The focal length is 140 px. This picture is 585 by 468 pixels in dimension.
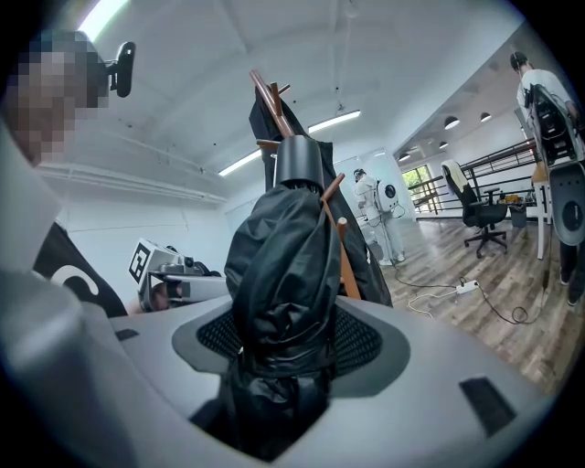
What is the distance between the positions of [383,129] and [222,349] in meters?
5.181

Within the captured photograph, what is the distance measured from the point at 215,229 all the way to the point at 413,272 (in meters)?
4.506

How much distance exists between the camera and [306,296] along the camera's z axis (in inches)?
3.20

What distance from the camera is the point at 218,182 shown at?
12.352 feet

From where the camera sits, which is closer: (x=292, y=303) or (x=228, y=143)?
(x=292, y=303)

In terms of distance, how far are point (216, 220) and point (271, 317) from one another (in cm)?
439.3

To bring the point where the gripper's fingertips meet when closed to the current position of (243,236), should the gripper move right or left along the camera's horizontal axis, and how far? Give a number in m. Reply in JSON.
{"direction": "left", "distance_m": 0.026}

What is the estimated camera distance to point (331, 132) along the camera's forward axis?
3.345 m

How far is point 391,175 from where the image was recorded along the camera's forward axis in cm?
341.9

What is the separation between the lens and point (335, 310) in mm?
89

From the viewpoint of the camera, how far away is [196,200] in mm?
3331

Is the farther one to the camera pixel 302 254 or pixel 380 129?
pixel 380 129

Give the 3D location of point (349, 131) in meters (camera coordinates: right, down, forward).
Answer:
(1.696, -2.972, 3.410)

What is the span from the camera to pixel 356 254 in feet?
1.126

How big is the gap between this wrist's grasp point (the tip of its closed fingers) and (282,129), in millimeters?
416

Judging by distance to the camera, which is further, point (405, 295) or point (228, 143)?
point (228, 143)

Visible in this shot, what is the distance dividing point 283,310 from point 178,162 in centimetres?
376.8

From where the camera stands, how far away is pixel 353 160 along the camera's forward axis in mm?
3573

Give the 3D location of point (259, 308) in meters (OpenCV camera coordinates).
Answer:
(-0.020, 0.047, 0.077)

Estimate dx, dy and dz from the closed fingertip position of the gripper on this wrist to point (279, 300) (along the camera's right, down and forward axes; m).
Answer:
(-0.001, -0.011, -0.028)

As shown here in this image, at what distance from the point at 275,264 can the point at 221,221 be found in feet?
14.842

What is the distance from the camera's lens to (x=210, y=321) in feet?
0.205

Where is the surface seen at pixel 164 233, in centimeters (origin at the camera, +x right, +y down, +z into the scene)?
(-268.4, 5.1, 227.6)

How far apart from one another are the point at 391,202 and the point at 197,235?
4052 mm

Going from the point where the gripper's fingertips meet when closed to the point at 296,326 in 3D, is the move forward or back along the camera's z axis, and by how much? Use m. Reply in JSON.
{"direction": "back", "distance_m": 0.029}

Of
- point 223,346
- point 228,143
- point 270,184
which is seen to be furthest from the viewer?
point 228,143

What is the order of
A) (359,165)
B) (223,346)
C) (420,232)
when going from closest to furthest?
(223,346) → (420,232) → (359,165)
